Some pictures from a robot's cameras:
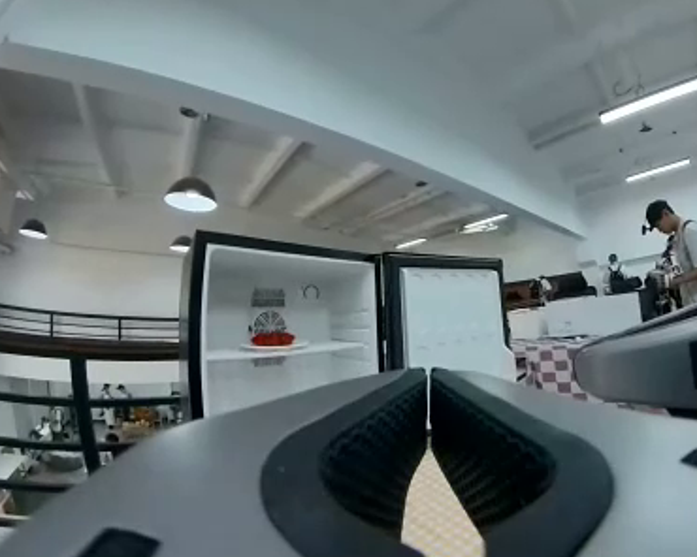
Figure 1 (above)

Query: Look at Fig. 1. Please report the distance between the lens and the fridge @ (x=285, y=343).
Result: I'd estimate 0.667 meters.
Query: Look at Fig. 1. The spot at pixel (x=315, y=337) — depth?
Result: It's about 0.838 meters away.
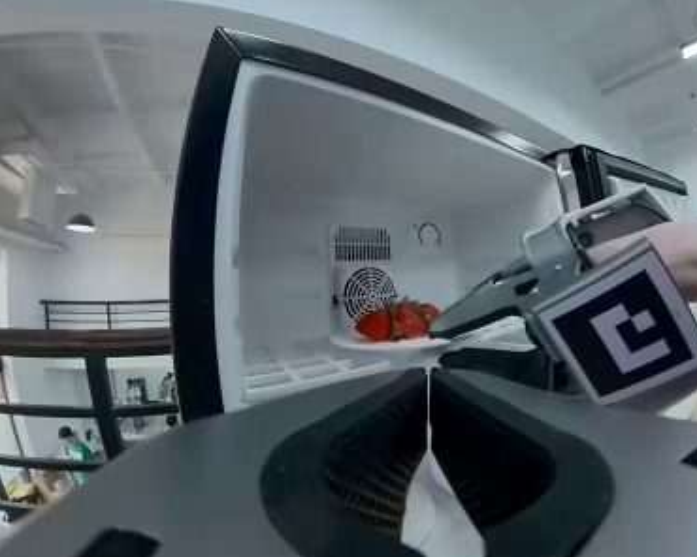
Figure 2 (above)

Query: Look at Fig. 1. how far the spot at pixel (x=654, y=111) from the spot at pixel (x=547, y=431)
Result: Somewhere around 5.387 meters.
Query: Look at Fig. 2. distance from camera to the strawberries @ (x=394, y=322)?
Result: Estimated at 0.287 meters.
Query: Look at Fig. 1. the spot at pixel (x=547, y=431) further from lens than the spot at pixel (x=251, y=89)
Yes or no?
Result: No
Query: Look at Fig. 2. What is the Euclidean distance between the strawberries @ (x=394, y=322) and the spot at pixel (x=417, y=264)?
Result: About 0.181 meters, straight-line.
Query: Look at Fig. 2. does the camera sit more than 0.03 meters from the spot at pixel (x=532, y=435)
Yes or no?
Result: Yes
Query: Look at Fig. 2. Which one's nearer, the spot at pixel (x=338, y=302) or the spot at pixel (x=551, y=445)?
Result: Closer: the spot at pixel (x=551, y=445)
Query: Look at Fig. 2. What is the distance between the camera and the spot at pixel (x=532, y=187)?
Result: Depth: 0.315 meters.
